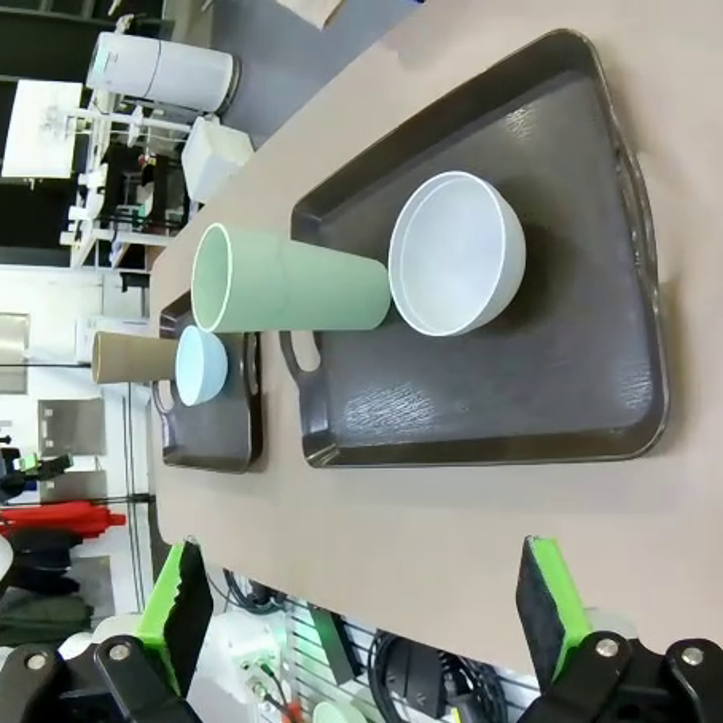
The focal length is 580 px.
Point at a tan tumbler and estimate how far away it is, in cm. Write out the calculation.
Position in the image: (121, 357)
Opposite edges: (134, 335), (134, 381)
Apparent size = 381 - 335 = 46 px
True size ≈ 7.4 cm
Depth = focal length · true size / apparent size = 580 · 7.4 / 46 = 93.3 cm
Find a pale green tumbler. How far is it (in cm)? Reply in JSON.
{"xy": [257, 279], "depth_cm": 42.7}
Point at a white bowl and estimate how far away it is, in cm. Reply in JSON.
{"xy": [459, 250], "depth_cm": 42.3}
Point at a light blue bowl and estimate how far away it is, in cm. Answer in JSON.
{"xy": [199, 365], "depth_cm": 75.9}
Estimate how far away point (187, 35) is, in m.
3.864
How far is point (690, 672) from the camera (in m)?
0.081
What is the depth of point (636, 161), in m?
0.280
